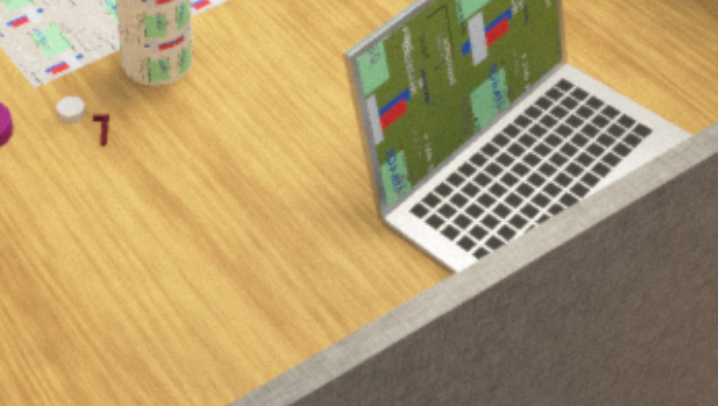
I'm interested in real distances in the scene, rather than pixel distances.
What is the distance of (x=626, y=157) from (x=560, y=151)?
66 mm

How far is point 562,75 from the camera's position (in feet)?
4.398

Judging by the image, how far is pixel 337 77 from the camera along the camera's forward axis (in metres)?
1.332

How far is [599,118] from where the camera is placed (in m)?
1.300

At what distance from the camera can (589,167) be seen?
4.119 ft

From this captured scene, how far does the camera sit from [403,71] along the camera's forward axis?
1.140 metres

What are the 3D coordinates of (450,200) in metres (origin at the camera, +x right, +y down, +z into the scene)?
(0.089, -0.003, 1.212)

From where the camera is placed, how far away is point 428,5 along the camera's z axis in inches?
44.78

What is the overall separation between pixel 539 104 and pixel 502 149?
81 mm

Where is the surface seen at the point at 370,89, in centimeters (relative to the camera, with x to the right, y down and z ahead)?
(1.0, -10.5, 111.2)

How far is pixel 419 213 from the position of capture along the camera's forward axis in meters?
1.199

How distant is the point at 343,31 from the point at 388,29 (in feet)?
0.921

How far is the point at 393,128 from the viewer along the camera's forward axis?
1156 mm
